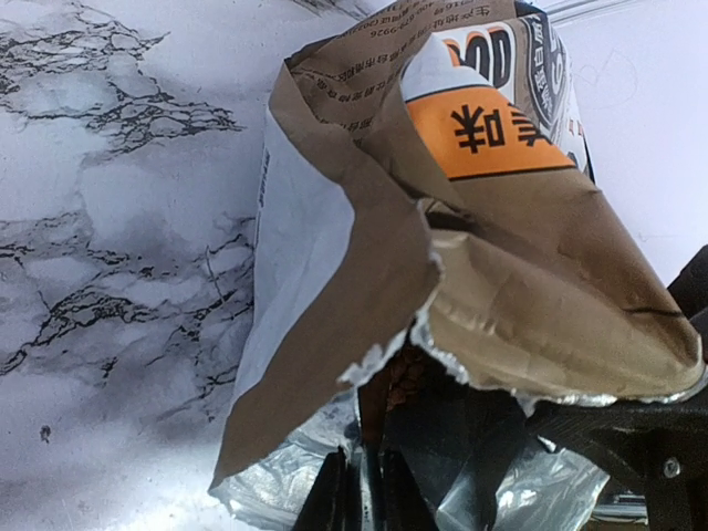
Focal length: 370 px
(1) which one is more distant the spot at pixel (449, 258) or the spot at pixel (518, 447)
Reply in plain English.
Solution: Between the spot at pixel (449, 258) and the spot at pixel (518, 447), the object deeper in the scene is the spot at pixel (518, 447).
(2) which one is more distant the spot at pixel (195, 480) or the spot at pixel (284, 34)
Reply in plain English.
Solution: Between the spot at pixel (195, 480) and the spot at pixel (284, 34), the object deeper in the scene is the spot at pixel (284, 34).
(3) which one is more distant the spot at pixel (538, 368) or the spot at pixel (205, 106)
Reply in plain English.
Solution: Between the spot at pixel (538, 368) and the spot at pixel (205, 106), the object deeper in the scene is the spot at pixel (205, 106).
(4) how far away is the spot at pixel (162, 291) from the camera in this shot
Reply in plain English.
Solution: The camera is separated from the spot at pixel (162, 291) by 4.8 in.
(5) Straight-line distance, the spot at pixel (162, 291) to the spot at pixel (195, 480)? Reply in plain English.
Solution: A straight line from the spot at pixel (162, 291) to the spot at pixel (195, 480) would be 2.9 in long.
